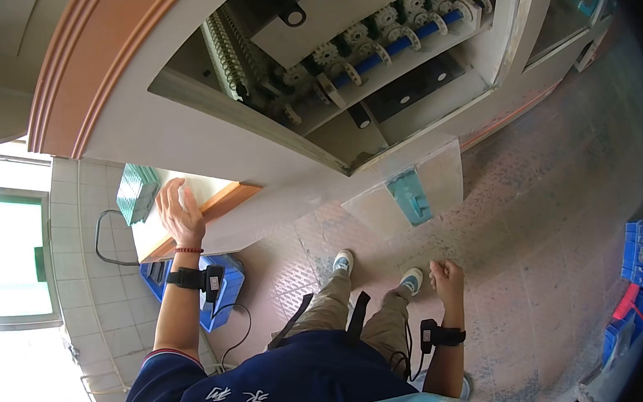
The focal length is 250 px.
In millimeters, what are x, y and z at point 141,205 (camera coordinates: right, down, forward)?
(-393, 9, 448)

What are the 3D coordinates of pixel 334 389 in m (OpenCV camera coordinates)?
(0.021, 0.194, 0.206)

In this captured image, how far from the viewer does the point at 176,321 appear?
0.328 m

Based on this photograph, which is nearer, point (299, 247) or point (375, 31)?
point (375, 31)

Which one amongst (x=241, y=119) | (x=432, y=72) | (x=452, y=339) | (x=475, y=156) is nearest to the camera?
(x=241, y=119)

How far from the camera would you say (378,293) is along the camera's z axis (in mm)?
1278

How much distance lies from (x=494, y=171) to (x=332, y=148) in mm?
966

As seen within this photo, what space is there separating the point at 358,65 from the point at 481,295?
1.245 m

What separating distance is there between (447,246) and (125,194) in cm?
132.0

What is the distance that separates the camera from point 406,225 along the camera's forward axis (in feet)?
3.996

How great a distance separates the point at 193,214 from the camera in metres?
0.378

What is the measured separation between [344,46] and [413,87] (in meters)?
0.266

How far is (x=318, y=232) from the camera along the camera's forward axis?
142.5cm

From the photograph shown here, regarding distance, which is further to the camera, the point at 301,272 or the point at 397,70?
the point at 301,272

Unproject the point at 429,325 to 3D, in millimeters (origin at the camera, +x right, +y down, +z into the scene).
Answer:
(227, 247, 430)

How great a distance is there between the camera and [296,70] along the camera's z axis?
0.411 metres

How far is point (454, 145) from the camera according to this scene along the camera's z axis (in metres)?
0.721

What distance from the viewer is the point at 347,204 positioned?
0.857 metres

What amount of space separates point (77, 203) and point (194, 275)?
6.121 feet

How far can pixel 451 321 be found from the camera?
1.316ft

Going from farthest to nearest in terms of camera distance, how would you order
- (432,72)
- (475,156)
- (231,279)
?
(231,279) > (475,156) > (432,72)

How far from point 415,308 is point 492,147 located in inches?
37.16

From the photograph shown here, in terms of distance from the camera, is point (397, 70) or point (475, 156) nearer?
point (397, 70)
